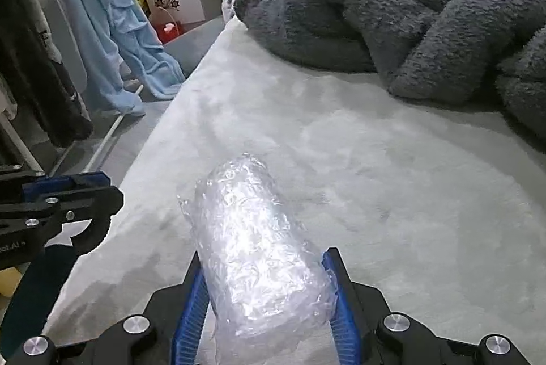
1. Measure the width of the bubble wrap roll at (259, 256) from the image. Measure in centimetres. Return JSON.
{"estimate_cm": 3.4}
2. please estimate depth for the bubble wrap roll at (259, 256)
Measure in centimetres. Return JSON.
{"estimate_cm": 9.7}
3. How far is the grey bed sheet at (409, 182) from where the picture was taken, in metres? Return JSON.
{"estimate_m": 0.253}
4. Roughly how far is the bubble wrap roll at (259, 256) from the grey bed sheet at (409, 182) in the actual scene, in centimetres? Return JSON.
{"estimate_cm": 19.3}
